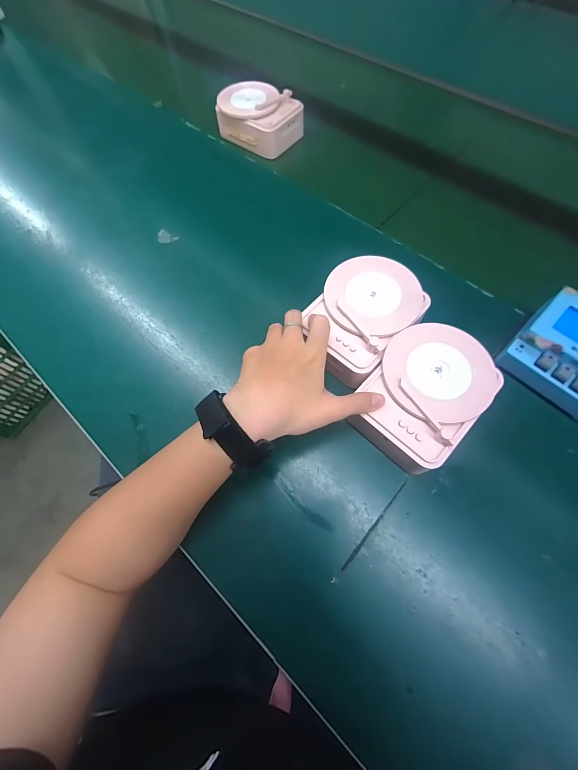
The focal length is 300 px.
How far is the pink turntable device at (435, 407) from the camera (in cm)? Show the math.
Edge pixels: (471, 335), (380, 451)
True span ≈ 14.6 cm
Span in pixels = √((471 − 380)² + (451 − 335)²) = 147 px
Depth = focal length × true span / span in pixels = 300 × 14.6 / 147 = 29.8 cm
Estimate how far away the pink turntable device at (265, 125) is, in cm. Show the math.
Edge pixels: (217, 120), (303, 120)
True span ≈ 14.6 cm
Span in pixels = 303 − 217 = 86 px
Depth = focal length × true span / span in pixels = 300 × 14.6 / 86 = 50.9 cm
